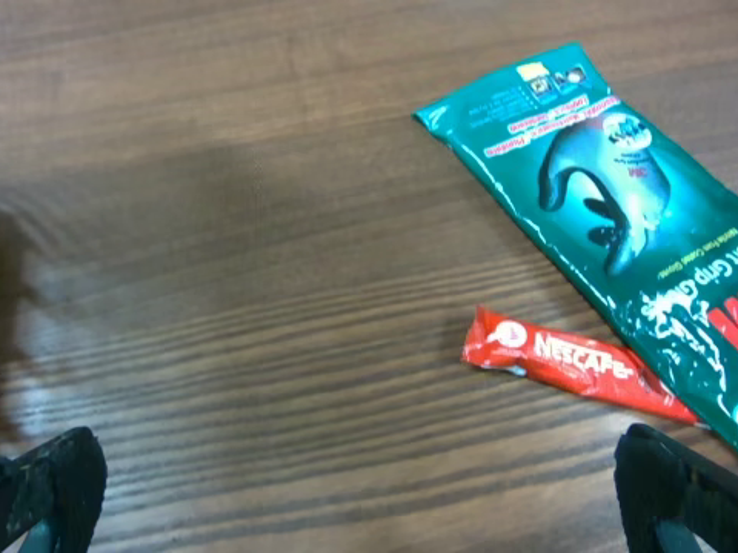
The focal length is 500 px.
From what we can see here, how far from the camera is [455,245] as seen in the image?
28.8 cm

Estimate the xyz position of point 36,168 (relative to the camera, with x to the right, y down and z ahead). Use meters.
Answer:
(-0.208, -0.068, 0.307)

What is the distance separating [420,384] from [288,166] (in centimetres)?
15.9

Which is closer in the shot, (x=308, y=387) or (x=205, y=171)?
(x=308, y=387)

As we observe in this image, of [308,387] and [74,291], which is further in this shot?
[74,291]

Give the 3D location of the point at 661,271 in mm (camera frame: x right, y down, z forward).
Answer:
(160, -3, 272)

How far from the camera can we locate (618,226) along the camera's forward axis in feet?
0.940

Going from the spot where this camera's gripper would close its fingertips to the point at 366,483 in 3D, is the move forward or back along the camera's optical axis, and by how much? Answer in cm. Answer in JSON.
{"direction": "forward", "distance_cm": 12.9}

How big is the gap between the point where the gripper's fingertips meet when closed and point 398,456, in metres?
0.144

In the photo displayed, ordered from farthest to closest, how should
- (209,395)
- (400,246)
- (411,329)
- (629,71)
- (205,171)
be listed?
(629,71)
(205,171)
(400,246)
(411,329)
(209,395)

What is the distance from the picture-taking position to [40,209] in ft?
0.955

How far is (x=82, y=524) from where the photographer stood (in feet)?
0.284

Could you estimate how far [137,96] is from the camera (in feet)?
1.116

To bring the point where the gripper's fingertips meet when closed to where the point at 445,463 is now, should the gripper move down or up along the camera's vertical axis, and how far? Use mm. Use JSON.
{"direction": "down", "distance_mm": 52}

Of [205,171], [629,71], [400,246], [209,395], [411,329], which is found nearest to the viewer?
[209,395]

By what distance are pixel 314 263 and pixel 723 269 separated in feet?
0.735

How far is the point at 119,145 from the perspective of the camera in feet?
1.042

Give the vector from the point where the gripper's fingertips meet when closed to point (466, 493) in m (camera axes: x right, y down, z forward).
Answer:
(0.046, 0.064, 0.128)

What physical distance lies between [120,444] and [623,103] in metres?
0.363

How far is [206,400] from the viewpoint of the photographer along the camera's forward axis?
240 millimetres

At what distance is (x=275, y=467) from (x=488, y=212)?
0.185 meters

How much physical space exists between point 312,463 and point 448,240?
14.2 centimetres

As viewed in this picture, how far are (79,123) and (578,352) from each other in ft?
1.104

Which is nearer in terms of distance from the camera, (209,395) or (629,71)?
(209,395)

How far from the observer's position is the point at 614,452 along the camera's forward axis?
0.234m

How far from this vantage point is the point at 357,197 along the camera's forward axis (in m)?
0.302

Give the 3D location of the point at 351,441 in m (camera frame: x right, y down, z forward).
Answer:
(-0.008, 0.077, 0.232)
